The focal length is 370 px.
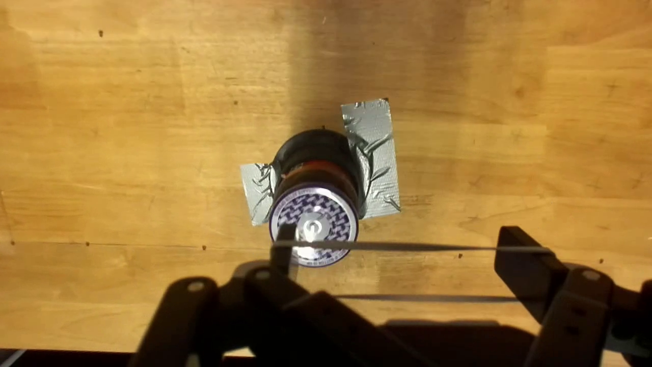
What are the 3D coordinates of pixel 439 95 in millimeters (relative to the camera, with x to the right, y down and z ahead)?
(110, -89, 370)

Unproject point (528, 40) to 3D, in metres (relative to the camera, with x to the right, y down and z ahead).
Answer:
(0.190, -0.137, 0.353)

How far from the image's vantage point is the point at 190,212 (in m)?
0.416

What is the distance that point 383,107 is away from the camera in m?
0.375

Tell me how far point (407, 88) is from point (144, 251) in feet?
1.126

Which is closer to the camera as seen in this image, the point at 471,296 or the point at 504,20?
the point at 504,20

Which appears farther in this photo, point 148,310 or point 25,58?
point 148,310

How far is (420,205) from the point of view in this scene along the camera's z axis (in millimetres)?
406

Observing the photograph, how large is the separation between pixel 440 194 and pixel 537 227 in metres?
0.115

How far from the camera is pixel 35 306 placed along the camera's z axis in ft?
1.511

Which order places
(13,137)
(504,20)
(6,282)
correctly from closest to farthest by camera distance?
(504,20)
(13,137)
(6,282)

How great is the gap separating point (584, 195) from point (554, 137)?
0.075 m

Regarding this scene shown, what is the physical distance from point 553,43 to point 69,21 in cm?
46.0

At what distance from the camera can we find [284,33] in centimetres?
35.6

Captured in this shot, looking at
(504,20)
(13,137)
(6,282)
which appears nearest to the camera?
(504,20)

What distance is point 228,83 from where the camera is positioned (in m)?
0.371

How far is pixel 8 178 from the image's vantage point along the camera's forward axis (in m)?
0.408

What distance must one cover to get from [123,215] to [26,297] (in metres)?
0.176

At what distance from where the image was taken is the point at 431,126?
0.380 m

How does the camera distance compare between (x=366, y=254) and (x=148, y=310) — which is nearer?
(x=366, y=254)

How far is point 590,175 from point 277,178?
1.076ft

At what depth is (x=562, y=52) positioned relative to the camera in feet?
1.166

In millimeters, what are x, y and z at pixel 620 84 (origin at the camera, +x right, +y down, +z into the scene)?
(283, -97, 363)
